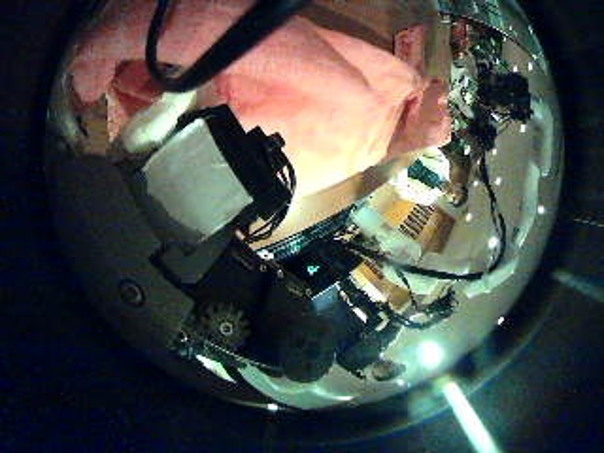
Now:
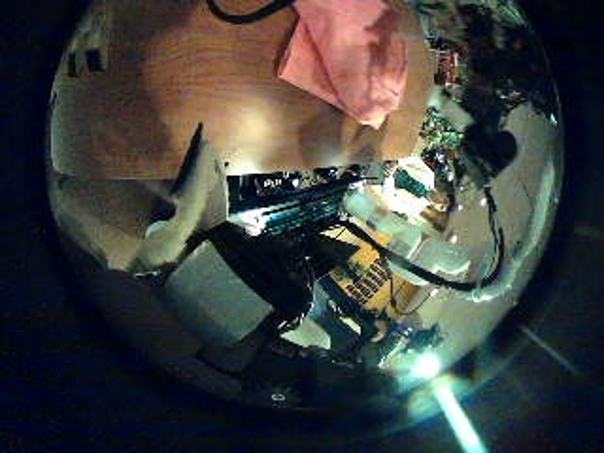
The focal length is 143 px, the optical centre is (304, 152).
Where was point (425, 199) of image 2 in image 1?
[439, 189]
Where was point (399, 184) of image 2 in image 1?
[412, 174]
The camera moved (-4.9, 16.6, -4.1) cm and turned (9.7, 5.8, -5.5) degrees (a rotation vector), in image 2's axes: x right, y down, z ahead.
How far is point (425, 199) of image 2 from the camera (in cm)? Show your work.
In image 1: (439, 189)
Lens distortion: too large to triangulate
Depth by eye ≈ 99.2 cm
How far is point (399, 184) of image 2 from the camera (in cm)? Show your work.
In image 1: (412, 174)
Lens distortion: too large to triangulate
Depth by eye ≈ 112.8 cm
